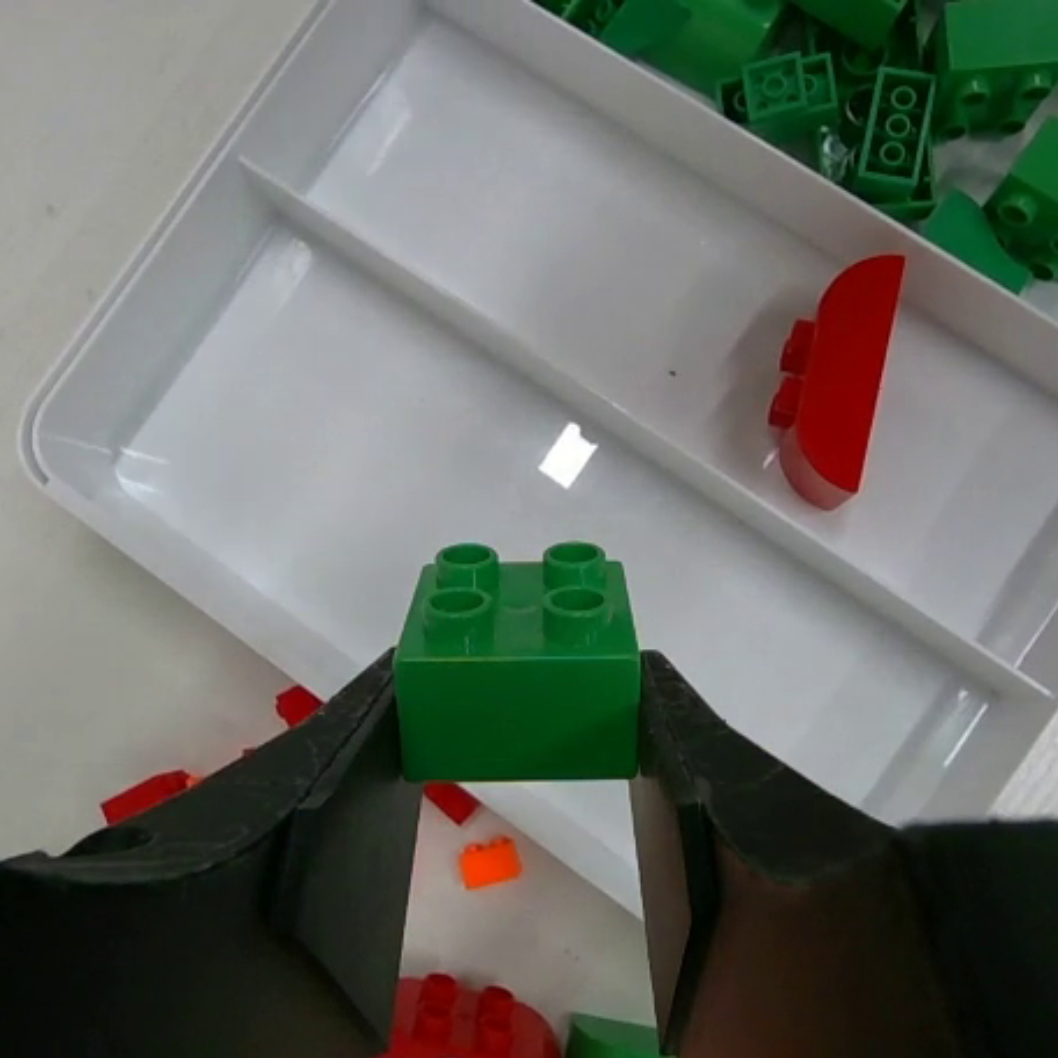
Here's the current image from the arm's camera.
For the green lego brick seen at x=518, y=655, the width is 1.2 inches.
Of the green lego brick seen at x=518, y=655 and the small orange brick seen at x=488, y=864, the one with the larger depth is the small orange brick.
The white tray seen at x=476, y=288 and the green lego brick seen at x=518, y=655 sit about 7.4 inches from each other.
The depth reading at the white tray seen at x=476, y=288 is 10.8 inches.
